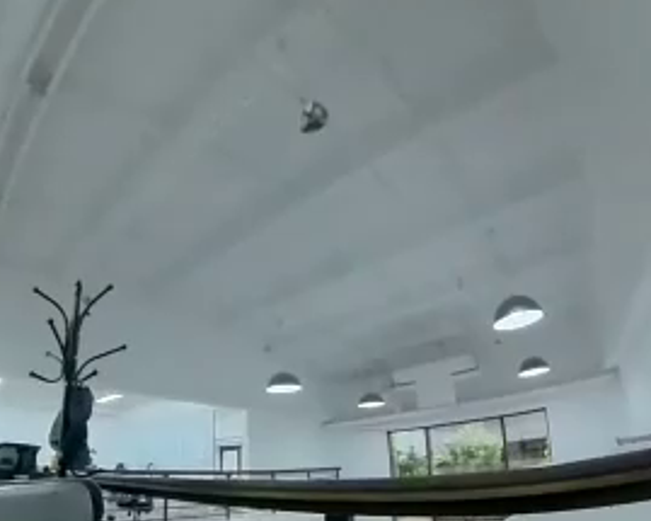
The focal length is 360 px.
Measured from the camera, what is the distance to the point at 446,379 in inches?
333.29

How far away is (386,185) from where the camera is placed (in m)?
5.074

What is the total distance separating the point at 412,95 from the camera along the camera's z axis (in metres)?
4.044

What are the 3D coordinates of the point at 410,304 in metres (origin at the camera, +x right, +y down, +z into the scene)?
(1.599, 0.774, 7.381)

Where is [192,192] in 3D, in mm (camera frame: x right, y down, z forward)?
(-1567, -894, 4448)

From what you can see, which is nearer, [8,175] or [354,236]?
[8,175]

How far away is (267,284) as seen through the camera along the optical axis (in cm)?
652.5

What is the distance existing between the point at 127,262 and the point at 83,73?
317.5 centimetres

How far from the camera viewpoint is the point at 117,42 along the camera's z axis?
8.896 ft

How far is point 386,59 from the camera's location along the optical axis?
3.642 metres

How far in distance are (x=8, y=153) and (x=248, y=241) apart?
3.403 metres

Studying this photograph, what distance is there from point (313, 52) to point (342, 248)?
3.115m

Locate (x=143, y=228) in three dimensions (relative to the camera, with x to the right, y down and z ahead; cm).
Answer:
(-240.3, -53.3, 470.6)

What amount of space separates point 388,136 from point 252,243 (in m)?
2.341

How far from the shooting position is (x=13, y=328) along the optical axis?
432.6 cm

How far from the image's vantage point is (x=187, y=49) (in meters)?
3.023

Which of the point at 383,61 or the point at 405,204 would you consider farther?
the point at 405,204

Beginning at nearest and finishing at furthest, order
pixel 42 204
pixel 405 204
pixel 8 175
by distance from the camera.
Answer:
pixel 8 175, pixel 42 204, pixel 405 204

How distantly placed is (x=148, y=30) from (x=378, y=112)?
2.367m

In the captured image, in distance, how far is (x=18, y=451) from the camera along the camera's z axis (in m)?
1.430

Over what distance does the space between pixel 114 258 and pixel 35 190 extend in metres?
1.738

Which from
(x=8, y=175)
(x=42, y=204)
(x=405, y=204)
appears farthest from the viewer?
(x=405, y=204)

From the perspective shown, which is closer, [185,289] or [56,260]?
[56,260]
